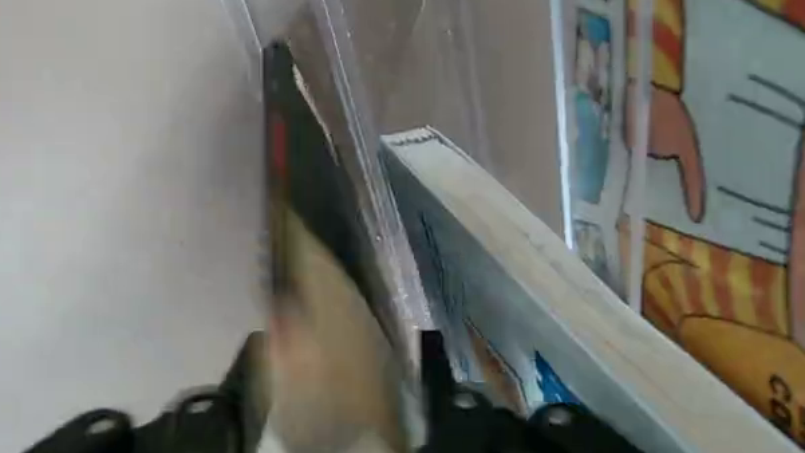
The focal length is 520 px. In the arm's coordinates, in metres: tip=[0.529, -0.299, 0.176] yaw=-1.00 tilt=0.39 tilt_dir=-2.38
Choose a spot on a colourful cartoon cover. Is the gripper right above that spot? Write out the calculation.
Colourful cartoon cover: pixel (719, 203)
Going straight down, the gripper lands at: (349, 350)
Offset right in the image: about 0.064 m
Offset up in the image: about 0.074 m
Image right, in the arm's axes = (cos(yaw), sin(yaw)) = (cos(-1.00), sin(-1.00)) = (0.540, -0.841)
Image up, in the arm's axes = (-sin(yaw), cos(yaw)) = (0.841, 0.540)
Move = offset right * image right + offset up * image up = 0.064 * (0.540, -0.841) + 0.074 * (0.841, 0.540) = (0.097, -0.014) m
New position = tip + move = (0.529, -0.299) + (0.097, -0.014) = (0.626, -0.313) m
Length of the move = sqrt(0.097^2 + (-0.014)^2) = 0.098 m
Lined up (within 0.02 m)? 0.098 >= 0.02, so no
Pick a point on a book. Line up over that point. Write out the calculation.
Book: pixel (532, 326)
Going straight down, the gripper lands at: (349, 350)
Offset right in the image: about 0.045 m
Offset up in the image: about 0.026 m
Image right, in the arm's axes = (cos(yaw), sin(yaw)) = (cos(-1.00), sin(-1.00)) = (0.540, -0.841)
Image up, in the arm's axes = (-sin(yaw), cos(yaw)) = (0.841, 0.540)
Move = offset right * image right + offset up * image up = 0.045 * (0.540, -0.841) + 0.026 * (0.841, 0.540) = (0.046, -0.024) m
New position = tip + move = (0.529, -0.299) + (0.046, -0.024) = (0.575, -0.323) m
Length of the move = sqrt(0.046^2 + (-0.024)^2) = 0.052 m
Lined up before the move (within 0.02 m)? 0.052 >= 0.02, so no
